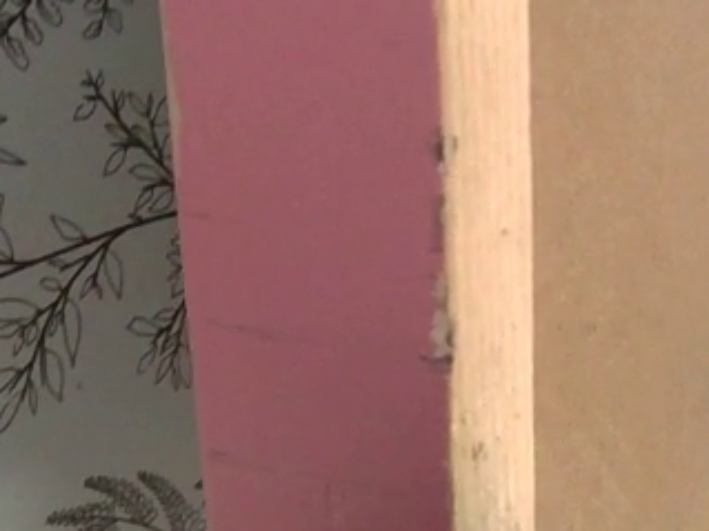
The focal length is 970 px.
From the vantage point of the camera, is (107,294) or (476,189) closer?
(476,189)

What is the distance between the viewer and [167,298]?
144 millimetres

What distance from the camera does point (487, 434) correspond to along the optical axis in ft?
0.238

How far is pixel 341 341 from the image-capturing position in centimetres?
7.0

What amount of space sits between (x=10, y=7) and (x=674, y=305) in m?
0.169

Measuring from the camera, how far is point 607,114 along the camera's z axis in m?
0.189

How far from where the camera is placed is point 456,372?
68 millimetres

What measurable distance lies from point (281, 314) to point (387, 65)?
0.020m

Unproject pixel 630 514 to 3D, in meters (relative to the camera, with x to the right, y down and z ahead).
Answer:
(0.059, 0.053, 0.204)

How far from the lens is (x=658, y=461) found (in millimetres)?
222

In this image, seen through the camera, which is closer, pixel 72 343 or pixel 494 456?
pixel 494 456

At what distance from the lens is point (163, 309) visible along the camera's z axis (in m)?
0.144

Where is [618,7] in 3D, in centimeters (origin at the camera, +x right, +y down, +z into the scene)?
(5.3, -5.1, 19.3)

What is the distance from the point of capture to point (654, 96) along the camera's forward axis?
0.213 metres

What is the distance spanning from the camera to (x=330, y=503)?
0.073m

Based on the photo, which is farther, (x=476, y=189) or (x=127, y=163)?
(x=127, y=163)

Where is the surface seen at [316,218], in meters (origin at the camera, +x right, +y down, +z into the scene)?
(-0.003, -0.003, 0.070)

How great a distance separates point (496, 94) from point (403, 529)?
0.033 metres

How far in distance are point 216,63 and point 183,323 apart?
0.081 m

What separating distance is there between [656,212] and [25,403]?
0.485ft
